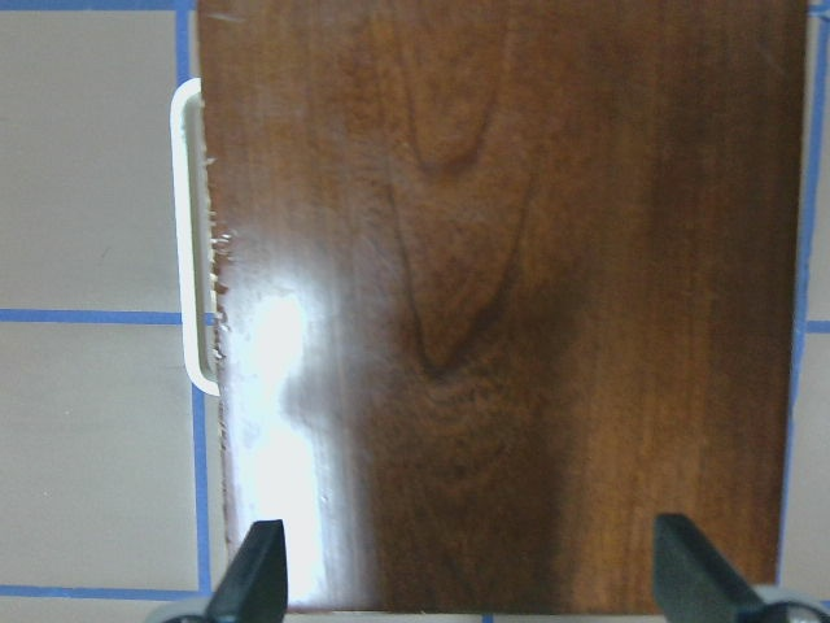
left or right for the white handle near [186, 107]
Use a full sentence.
=> To line up with the white handle, the gripper must shift left.
how far till the fingertips are even with the white handle
Use a full sentence.
=> To be level with the white handle, the gripper must still advance 0.163m.
Seen from my wrist camera, is the white handle above or below my line, and how far? Use a full sentence.
=> For the arm to point straight at the white handle, its up/down shift in the gripper's own frame is 0.145m up.
